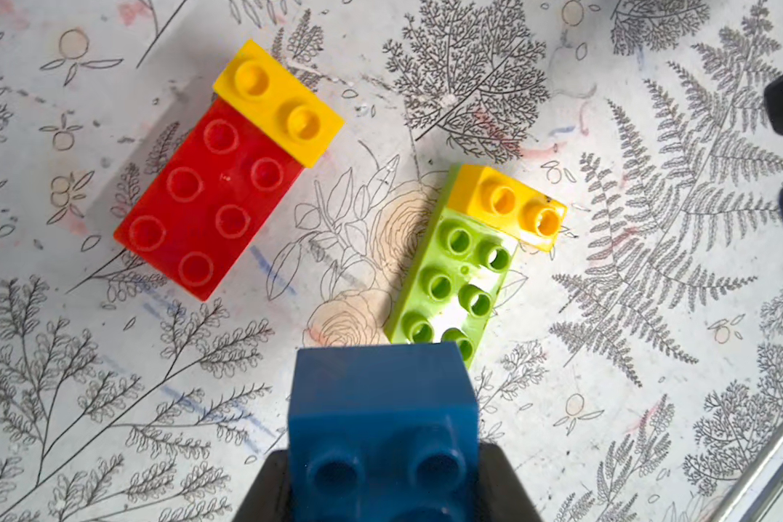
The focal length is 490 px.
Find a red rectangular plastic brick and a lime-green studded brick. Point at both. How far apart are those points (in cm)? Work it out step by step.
Red rectangular plastic brick: at (226, 179), depth ≈ 14.4 cm
Lime-green studded brick: at (464, 257), depth ≈ 17.2 cm
Gap across the image ≈ 7.9 cm
Depth gap = 17.2 − 14.4 = 2.8 cm
Total distance = √(gap across the image² + depth gap²) = √(7.9² + 2.8²) = 8.4 cm
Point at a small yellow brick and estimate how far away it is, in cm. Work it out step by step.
Pixel: (255, 85)
Edges: (259, 128), (298, 81)
Apparent span = √((298 − 259)² + (128 − 81)²) = 61 px
True span ≈ 1.5 cm
Depth = focal length × true span ÷ apparent span = 490 × 1.5 ÷ 61 = 12.0 cm
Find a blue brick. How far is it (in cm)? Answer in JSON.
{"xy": [381, 412], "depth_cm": 7.8}
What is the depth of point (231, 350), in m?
0.167
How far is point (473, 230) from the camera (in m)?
0.172
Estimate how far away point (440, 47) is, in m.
0.175
